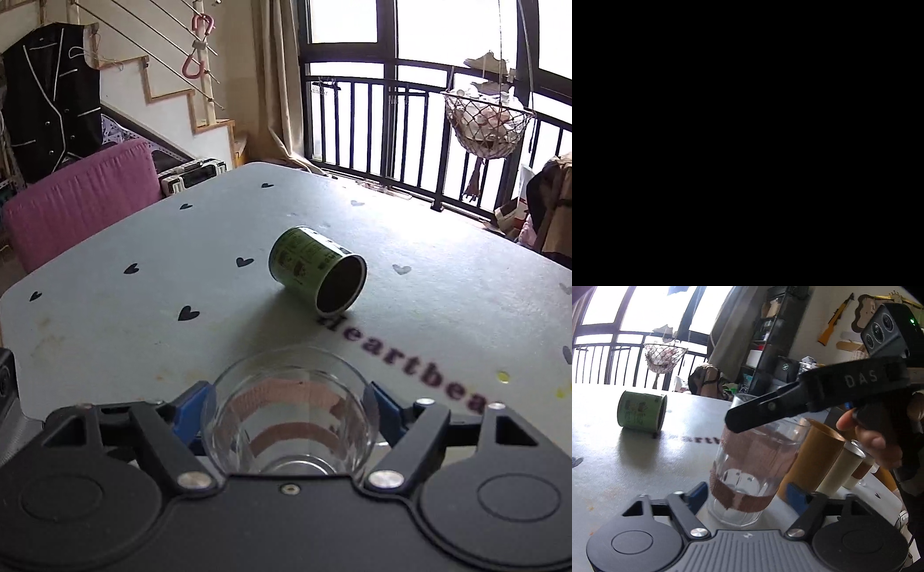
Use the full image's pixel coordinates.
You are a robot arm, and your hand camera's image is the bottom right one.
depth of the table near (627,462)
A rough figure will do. The table near (627,462) sits about 18 cm away.
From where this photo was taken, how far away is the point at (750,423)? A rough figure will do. Close to 9 cm.
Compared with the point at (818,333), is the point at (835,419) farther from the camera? No.
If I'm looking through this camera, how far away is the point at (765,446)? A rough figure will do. That's 12 cm.
